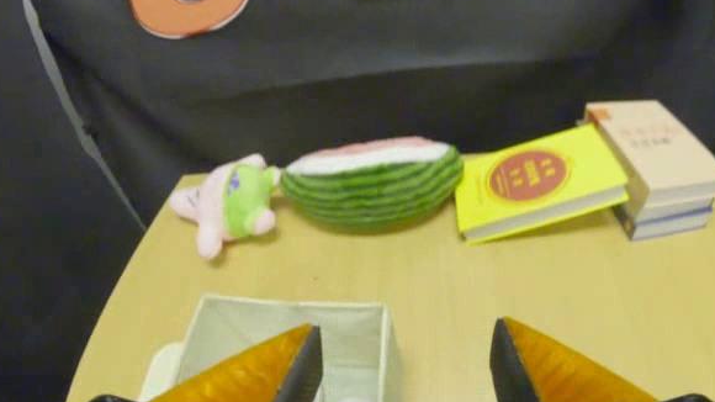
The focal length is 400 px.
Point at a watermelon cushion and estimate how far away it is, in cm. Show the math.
Location: (372, 183)
Opposite edges: (288, 202), (462, 171)
Apparent size = √((462 - 288)² + (202 - 171)²) = 177 px
Real size ≈ 27.3 cm
Distance from the camera = focal length × real size / apparent size = 400 × 27.3 / 177 = 61.7 cm
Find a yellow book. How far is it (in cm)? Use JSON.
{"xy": [539, 183], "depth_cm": 58.6}
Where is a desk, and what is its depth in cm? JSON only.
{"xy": [656, 303], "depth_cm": 41.5}
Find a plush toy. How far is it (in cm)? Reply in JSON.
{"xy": [231, 201], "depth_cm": 54.1}
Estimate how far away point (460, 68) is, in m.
0.736
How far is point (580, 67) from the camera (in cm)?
73.5
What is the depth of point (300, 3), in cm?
64.8
